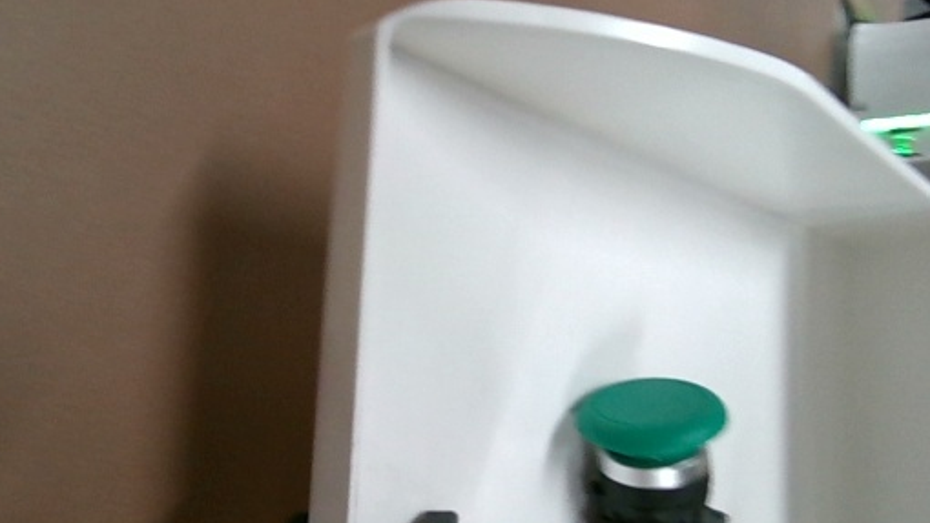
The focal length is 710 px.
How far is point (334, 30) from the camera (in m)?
0.234
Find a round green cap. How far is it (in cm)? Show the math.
Location: (653, 421)
Opposite edges: (577, 421), (724, 421)
Apparent size = 724 - 577 = 147 px
Physical size ≈ 3.8 cm
Depth = focal length * physical size / apparent size = 710 * 3.8 / 147 = 18.4 cm
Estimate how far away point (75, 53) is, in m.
0.172
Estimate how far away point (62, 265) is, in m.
0.169
